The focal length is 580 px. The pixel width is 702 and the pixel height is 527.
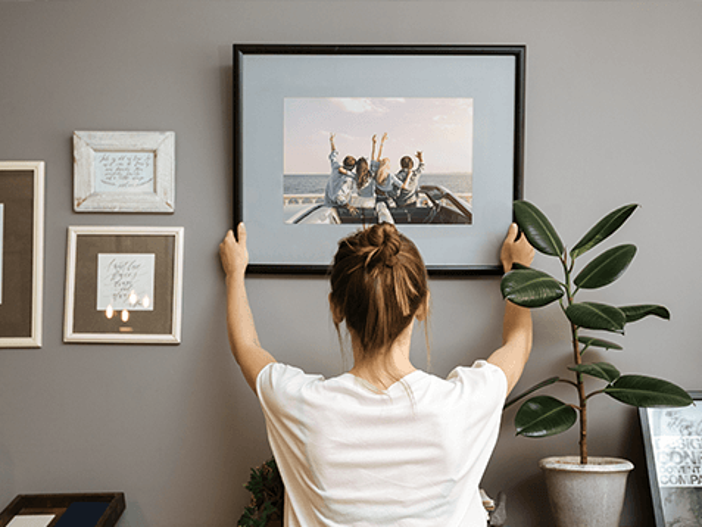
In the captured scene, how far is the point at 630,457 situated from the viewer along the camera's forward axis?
5.21 feet

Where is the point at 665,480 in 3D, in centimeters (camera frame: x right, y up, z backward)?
(82, -56, -149)

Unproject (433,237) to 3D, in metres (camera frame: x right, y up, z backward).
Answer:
(0.23, 0.07, -1.60)

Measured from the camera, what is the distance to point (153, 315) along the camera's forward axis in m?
1.60

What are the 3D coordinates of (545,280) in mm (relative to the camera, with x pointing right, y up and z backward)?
(454, -39, -1346)

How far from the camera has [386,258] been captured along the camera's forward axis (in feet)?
3.40

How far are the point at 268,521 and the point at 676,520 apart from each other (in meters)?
1.03

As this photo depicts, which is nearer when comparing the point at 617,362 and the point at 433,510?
the point at 433,510

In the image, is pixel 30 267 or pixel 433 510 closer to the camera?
pixel 433 510

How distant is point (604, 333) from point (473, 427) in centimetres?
75

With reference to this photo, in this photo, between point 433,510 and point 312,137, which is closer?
point 433,510

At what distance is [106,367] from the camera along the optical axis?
1.60 meters

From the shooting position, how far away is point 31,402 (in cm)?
160

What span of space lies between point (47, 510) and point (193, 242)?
0.80 meters

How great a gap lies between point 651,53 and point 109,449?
6.14ft

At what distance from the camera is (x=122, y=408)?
1594 mm

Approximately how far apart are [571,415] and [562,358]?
0.86ft

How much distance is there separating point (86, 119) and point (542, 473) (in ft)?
5.25

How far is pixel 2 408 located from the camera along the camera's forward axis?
159 cm

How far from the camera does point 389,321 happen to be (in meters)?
1.04

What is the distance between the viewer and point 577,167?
5.33 ft
